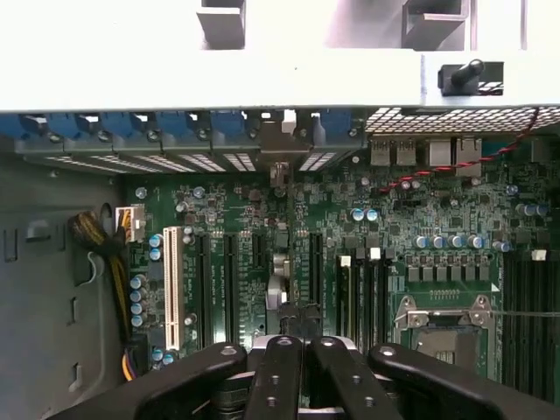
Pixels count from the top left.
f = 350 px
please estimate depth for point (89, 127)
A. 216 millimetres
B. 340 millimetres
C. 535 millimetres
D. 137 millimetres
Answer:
D.
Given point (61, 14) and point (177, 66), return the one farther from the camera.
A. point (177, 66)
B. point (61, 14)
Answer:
B.
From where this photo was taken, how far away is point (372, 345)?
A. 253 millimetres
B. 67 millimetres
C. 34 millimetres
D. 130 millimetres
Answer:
A.
